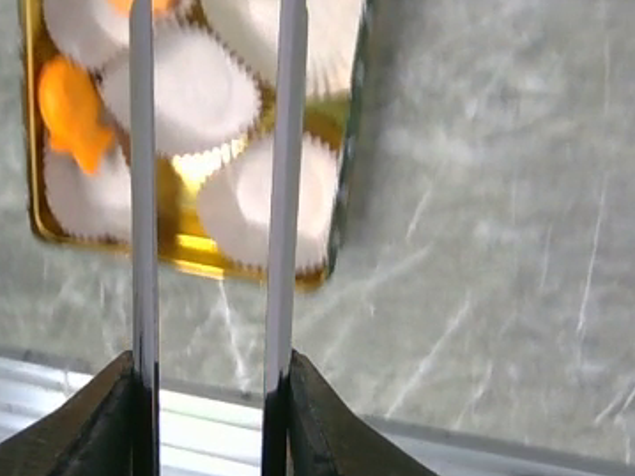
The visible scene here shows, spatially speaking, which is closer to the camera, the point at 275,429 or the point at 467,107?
the point at 275,429

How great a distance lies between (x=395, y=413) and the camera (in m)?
0.43

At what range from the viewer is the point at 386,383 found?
42.9cm

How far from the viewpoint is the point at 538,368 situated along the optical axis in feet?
1.34

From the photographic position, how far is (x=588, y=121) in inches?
14.18

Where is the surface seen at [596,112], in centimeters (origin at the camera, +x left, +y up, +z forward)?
(-13.4, 6.0, 35.8)

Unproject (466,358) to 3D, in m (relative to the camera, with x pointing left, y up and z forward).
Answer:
(-0.086, -0.070, 0.413)

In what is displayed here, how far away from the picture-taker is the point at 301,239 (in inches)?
15.21

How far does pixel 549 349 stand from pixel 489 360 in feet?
0.11

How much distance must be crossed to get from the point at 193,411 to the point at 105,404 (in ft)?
1.22

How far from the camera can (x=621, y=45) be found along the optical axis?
1.138 feet

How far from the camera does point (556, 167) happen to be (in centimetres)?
37.0

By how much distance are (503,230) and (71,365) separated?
0.30 meters

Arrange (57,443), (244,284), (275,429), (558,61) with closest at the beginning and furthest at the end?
1. (57,443)
2. (275,429)
3. (558,61)
4. (244,284)

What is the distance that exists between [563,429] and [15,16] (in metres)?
0.40

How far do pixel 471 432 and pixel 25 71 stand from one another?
328 millimetres

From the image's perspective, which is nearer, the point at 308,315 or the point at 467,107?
the point at 467,107

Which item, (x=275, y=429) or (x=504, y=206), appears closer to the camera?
(x=275, y=429)

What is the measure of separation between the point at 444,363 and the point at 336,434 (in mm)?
333

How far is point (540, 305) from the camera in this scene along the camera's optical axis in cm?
39.5

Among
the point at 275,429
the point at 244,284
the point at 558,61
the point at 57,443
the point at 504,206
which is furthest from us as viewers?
the point at 244,284

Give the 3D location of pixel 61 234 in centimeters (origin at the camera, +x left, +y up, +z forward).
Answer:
(14.5, 0.2, 38.3)

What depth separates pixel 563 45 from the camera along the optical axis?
13.80 inches
